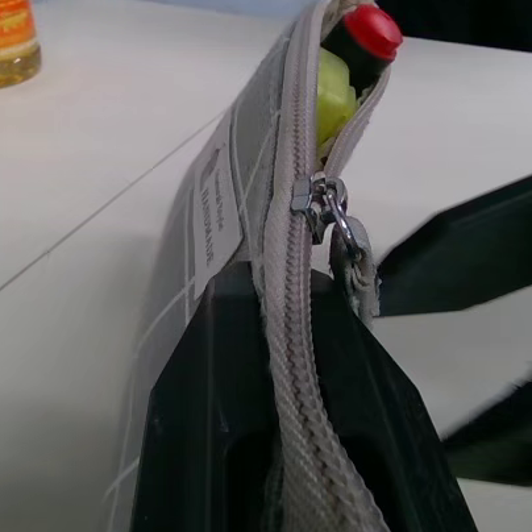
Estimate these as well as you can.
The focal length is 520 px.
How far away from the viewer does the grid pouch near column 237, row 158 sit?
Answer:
12 centimetres
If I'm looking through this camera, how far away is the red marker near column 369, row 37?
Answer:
13 centimetres
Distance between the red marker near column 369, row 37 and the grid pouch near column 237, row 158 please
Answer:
5 centimetres
